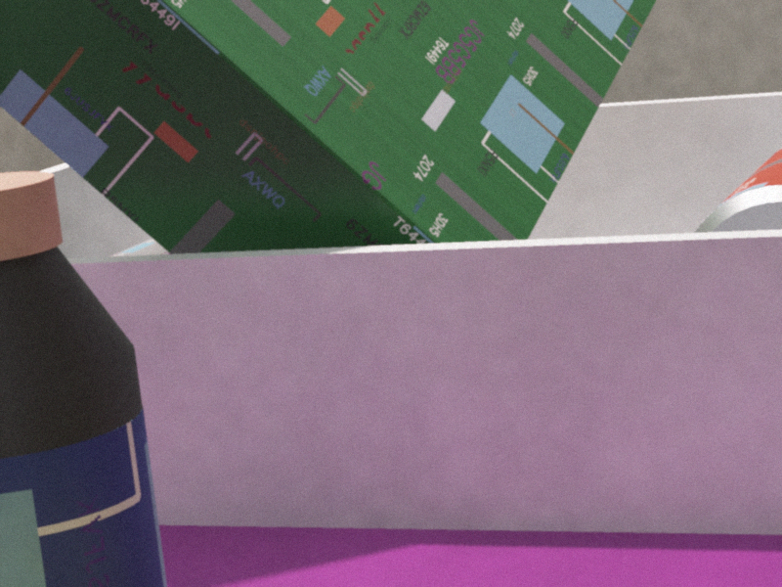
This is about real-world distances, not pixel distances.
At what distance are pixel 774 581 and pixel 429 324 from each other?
4.36 inches

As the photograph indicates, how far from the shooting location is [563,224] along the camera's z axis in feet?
2.59

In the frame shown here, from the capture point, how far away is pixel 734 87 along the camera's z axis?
11.803ft

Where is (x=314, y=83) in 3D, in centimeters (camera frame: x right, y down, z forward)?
(-2.1, -5.6, 52.3)

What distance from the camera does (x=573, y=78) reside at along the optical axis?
607mm

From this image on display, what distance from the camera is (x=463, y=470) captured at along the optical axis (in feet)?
1.67

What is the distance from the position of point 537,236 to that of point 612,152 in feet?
0.16

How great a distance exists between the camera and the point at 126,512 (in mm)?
374

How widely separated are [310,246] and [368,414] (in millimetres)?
50

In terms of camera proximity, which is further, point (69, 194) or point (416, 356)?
point (69, 194)

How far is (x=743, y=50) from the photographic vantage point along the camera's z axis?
3.58 meters

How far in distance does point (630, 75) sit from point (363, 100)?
3.17 meters

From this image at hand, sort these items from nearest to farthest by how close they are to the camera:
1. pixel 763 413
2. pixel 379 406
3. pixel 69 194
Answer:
1. pixel 763 413
2. pixel 379 406
3. pixel 69 194

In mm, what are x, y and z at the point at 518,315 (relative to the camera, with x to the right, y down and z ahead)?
(32, 6, 493)

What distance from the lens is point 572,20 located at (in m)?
0.63

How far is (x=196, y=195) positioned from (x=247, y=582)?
0.11 meters

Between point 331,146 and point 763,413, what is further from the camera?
point 331,146

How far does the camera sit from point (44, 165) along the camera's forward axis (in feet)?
13.42

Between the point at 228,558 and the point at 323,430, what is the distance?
42 mm

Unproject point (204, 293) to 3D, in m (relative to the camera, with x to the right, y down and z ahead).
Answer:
(-0.050, 0.000, 0.522)

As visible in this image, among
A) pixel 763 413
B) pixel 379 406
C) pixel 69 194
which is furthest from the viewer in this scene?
pixel 69 194

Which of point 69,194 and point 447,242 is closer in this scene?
point 447,242

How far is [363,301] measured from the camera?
1.663 ft
